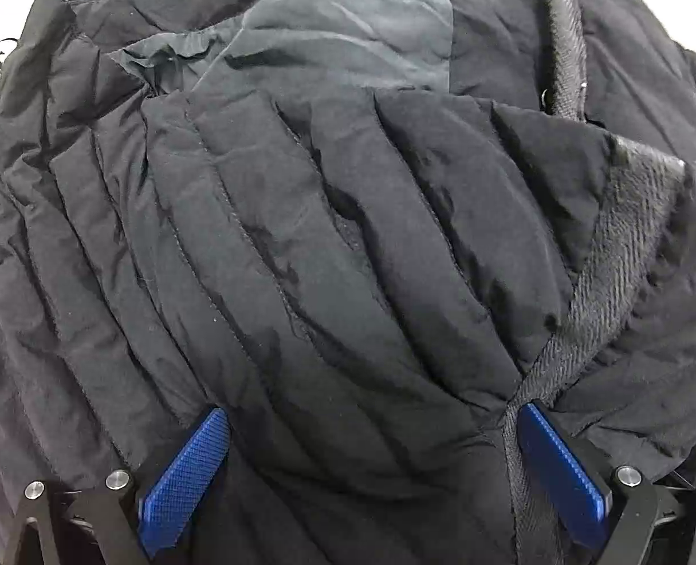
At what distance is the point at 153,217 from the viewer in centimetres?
15.0

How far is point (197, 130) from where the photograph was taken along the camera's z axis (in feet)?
0.517

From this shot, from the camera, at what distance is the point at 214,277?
13.9 cm

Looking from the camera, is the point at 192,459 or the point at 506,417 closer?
the point at 192,459

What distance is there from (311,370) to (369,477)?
0.048 metres

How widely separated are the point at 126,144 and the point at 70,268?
7.5 centimetres

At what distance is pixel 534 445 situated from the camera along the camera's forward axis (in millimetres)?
90

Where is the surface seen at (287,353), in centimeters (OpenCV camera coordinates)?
(-2.3, 2.7, 13.2)

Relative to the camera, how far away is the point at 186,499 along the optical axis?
73 mm

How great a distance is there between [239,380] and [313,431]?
0.117ft

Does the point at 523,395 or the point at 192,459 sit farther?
the point at 523,395

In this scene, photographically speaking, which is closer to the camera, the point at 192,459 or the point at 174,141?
the point at 192,459

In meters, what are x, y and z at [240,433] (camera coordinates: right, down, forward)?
(-0.045, 0.061, 0.130)

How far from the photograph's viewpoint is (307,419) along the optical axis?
12.5 centimetres

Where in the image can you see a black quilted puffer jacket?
[352, 260]

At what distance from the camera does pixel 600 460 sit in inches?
2.58

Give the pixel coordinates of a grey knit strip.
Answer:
(621, 237)

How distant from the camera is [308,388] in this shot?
128mm

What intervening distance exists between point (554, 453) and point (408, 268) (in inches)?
3.21
